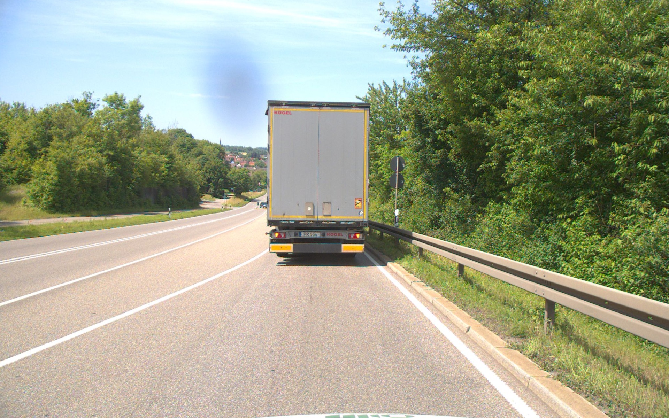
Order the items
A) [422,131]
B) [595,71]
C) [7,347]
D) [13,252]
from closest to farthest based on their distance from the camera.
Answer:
[7,347] < [595,71] < [13,252] < [422,131]

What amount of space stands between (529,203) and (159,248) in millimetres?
12048

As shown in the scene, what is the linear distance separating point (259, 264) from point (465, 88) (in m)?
7.52

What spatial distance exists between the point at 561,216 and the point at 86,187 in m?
50.7

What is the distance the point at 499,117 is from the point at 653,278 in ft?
23.5

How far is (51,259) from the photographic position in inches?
601

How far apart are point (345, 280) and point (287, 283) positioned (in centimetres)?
133

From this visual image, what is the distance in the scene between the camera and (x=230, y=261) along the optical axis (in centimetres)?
1522

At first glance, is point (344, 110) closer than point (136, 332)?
No

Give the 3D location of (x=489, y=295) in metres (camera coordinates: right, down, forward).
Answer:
(2.34, 1.35, 8.81)

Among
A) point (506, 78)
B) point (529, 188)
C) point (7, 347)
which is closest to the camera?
point (7, 347)

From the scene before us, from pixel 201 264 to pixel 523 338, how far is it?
9.80 metres

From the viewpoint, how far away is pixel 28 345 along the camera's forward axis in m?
6.05

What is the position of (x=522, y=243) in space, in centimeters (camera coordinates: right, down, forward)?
(435, 86, 1340)

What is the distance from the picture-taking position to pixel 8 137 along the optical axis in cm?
7198

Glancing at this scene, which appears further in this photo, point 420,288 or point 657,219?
point 420,288

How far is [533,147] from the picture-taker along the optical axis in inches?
500

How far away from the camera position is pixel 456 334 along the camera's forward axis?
6.78 meters

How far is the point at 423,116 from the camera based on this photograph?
22362mm

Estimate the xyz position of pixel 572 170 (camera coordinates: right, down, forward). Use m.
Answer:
(4.96, -0.71, 12.00)

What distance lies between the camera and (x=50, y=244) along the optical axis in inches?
819

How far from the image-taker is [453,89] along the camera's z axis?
16.6 meters

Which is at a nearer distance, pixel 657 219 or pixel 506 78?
pixel 657 219
